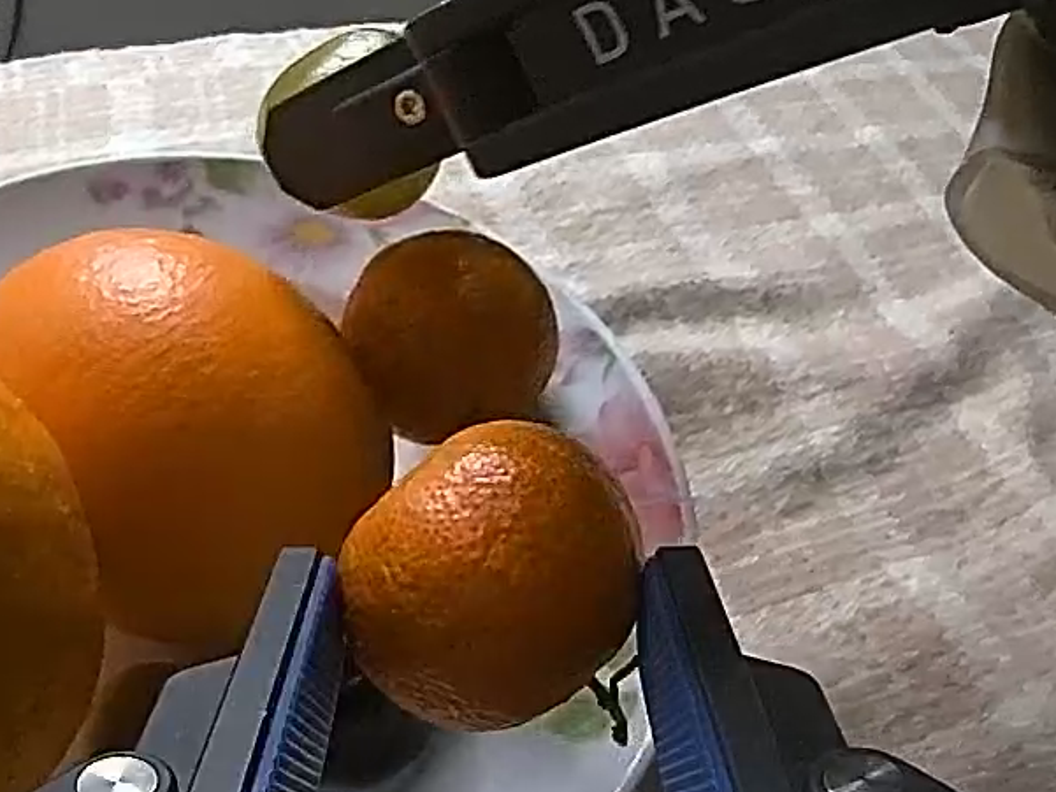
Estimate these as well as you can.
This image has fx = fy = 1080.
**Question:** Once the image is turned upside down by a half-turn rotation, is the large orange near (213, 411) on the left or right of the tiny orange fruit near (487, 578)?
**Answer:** Right

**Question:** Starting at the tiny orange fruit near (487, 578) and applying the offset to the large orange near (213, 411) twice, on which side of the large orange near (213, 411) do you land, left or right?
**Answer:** Left

